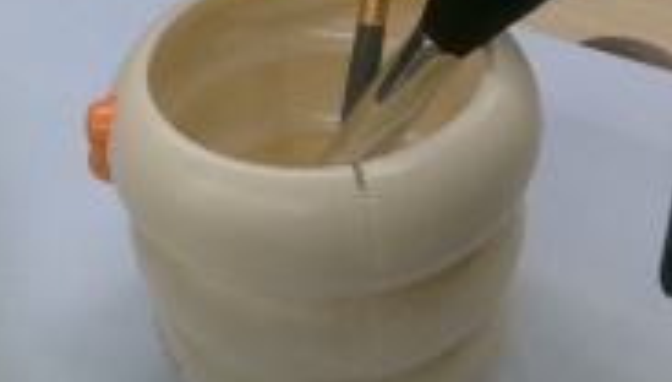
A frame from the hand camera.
depth from camera for the surface at (618,123)
Roughly is fine. Write numbers in words.
Answer:
three hundred nine millimetres
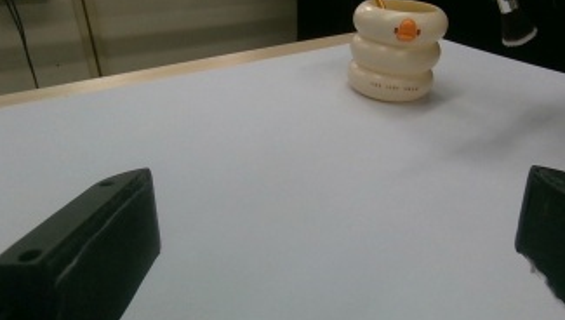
depth from camera for the surface at (6,13)
Roughly is fine. Write numbers in words.
Answer:
one thousand one hundred ninety-one millimetres
